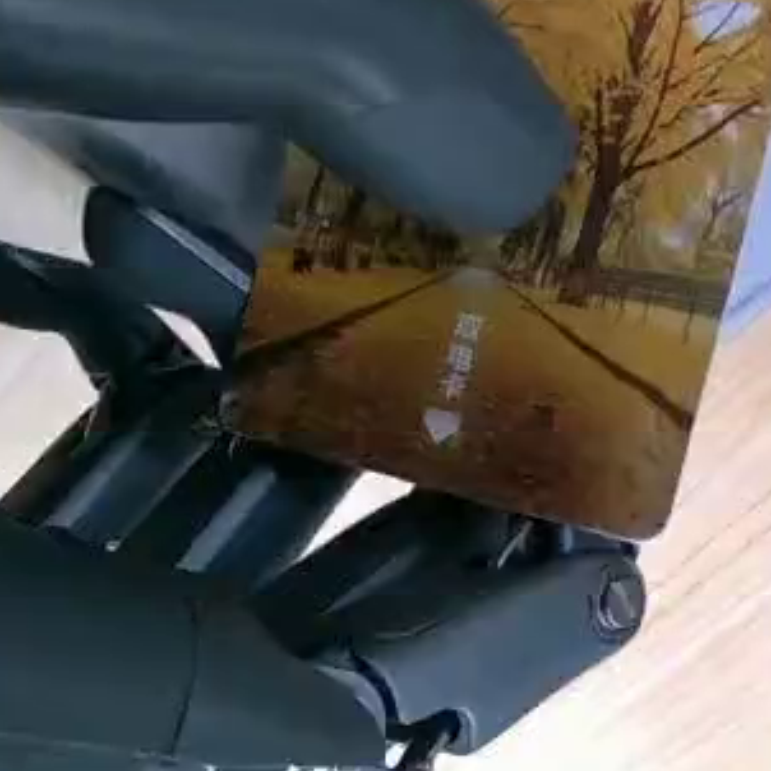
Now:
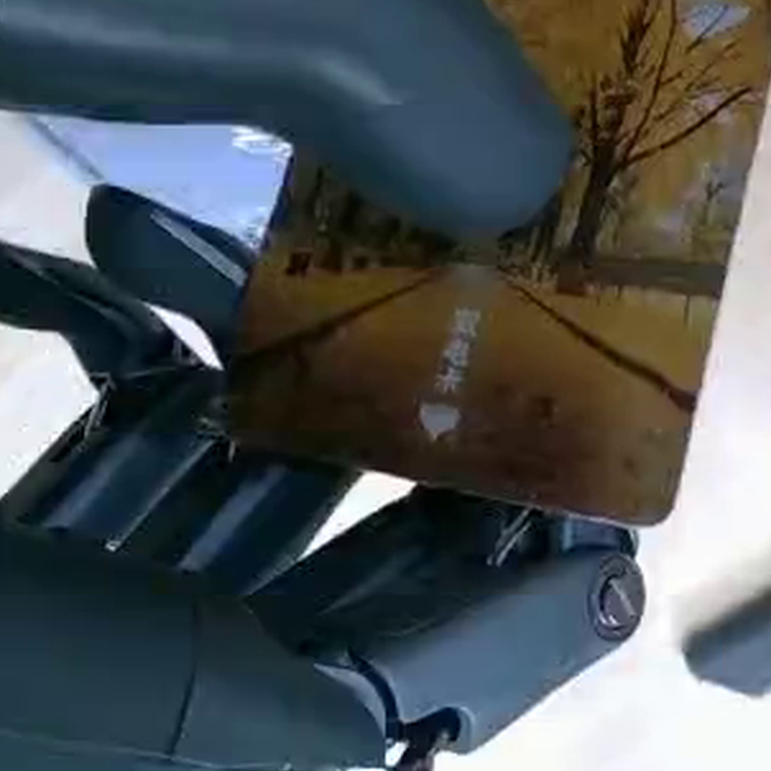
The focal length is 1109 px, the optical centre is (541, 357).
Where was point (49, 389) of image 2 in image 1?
hidden
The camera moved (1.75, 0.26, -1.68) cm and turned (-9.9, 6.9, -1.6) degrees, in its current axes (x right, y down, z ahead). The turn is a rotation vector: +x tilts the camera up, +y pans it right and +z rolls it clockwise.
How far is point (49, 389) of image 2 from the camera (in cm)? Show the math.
Match in image 1: hidden, so can't triangulate
Depth ≈ 21.9 cm
